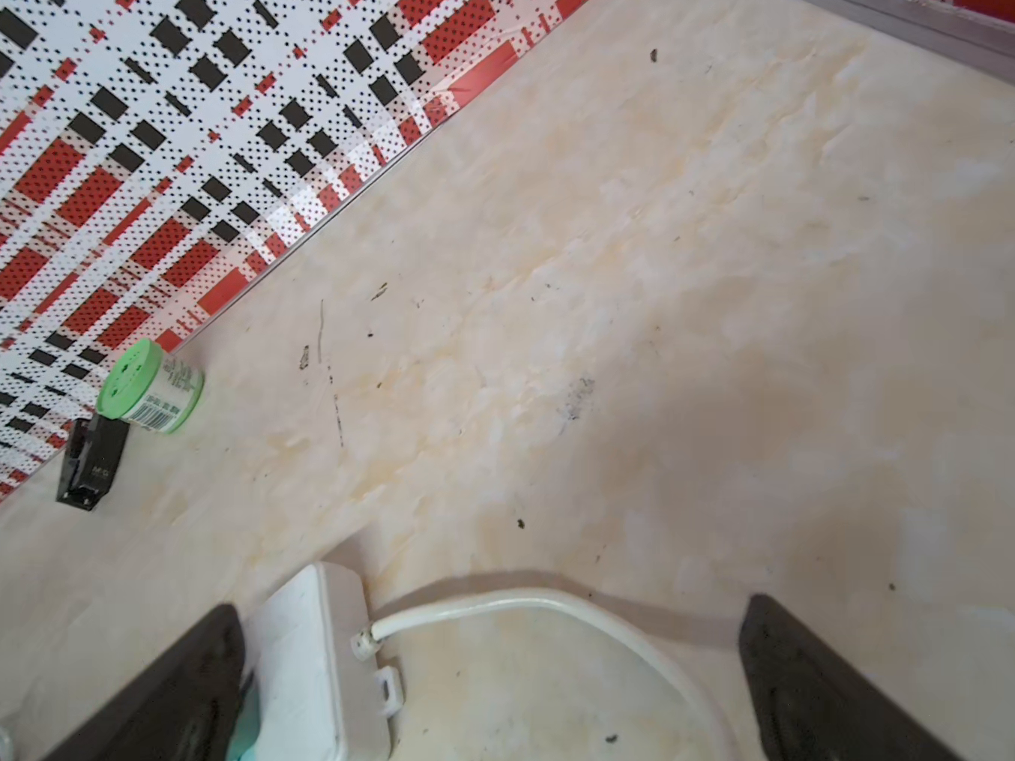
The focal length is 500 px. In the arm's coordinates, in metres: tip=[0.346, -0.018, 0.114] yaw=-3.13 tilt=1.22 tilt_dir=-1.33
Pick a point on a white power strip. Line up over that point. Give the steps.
White power strip: pixel (323, 693)
Spot straight below the gripper: (650, 695)
Gap right in the picture ≈ -0.116 m
Gap up in the picture ≈ 0.005 m
Picture right, in the arm's axes = (cos(yaw), sin(yaw)) = (cos(-3.13), sin(-3.13)) = (-1.000, -0.012)
Picture up, in the arm's axes = (-sin(yaw), cos(yaw)) = (0.012, -1.000)
Move = gap right · picture right + gap up · picture up = -0.116 · (-1.000, -0.012) + 0.005 · (0.012, -1.000) = (0.116, -0.004) m
New position = tip + move = (0.346, -0.018) + (0.116, -0.004) = (0.462, -0.022) m
Distance to move = √(0.116² + (-0.004)²) = 0.116 m
Lined up already (within 0.02 m)? 0.116 ≥ 0.02, so no
